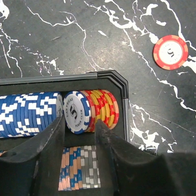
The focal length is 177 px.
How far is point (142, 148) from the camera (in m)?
0.21
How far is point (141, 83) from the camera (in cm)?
20.9
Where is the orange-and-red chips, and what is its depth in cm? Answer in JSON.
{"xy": [105, 107], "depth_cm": 15.2}
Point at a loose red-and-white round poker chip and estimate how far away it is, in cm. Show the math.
Position in the image: (170, 52)
Opposite edges: (158, 65), (182, 40)
Size in the image = √((182 − 158)² + (65 − 40)²) = 35 px
Real size ≈ 4.0 cm
Depth = focal length × real size ÷ size in the image = 177 × 4.0 ÷ 35 = 20.2 cm
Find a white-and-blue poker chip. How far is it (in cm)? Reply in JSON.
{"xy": [75, 112], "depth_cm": 15.8}
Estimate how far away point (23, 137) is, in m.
0.17
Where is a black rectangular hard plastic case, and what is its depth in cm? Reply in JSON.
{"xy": [14, 80], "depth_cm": 16.1}
